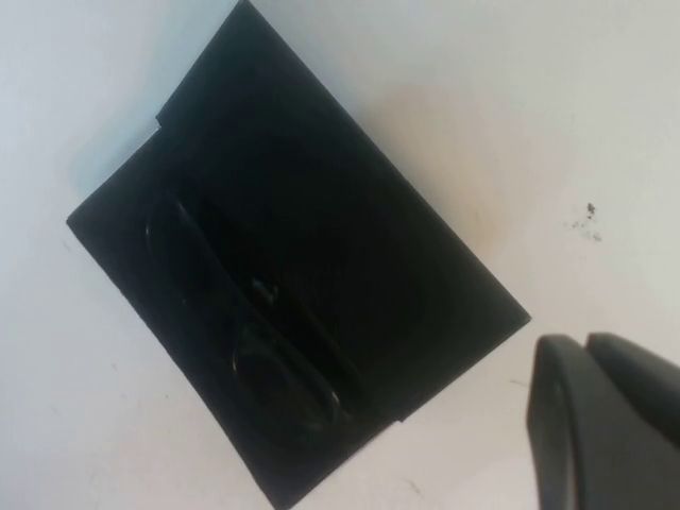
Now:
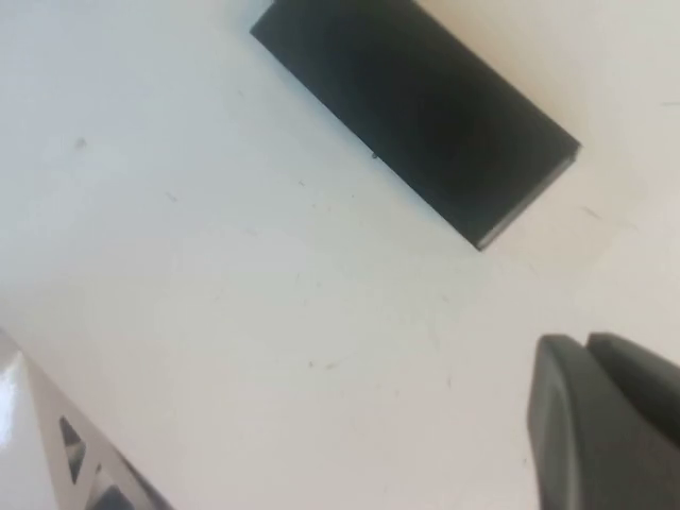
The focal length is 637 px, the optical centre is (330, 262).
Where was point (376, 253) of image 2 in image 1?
[173, 452]
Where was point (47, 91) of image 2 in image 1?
out of view
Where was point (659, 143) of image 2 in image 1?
[495, 406]
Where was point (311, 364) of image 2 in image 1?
out of view
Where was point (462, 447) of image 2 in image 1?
out of view
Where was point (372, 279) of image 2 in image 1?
[163, 482]
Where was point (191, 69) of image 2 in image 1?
[15, 183]
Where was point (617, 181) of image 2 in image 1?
[443, 438]
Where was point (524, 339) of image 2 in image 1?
out of view
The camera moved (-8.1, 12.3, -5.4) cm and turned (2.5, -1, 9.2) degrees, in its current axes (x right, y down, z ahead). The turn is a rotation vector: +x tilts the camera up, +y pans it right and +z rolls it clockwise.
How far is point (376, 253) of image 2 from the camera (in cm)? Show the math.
Same point in image 1: (173, 452)
Lens distortion: small
With the camera's turn undone = (173, 452) rotated by (-2.5, 1, -9.2) degrees = (217, 504)
Parallax in y = 504 − 253 = 251 px
Pixels from centre = 504 − 262 = 242 px
Depth = (focal length × move down − pixels from centre × move ahead) / parallax = (637 × 12.3 − 242 × (-5.4)) / 251 = (7835.1 − (-1306.8)) / 251 = 9141.9 / 251 = 36.4 cm
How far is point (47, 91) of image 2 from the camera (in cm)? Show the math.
Same point in image 1: out of view, so can't triangulate
Depth by eye ≈ 44.1 cm
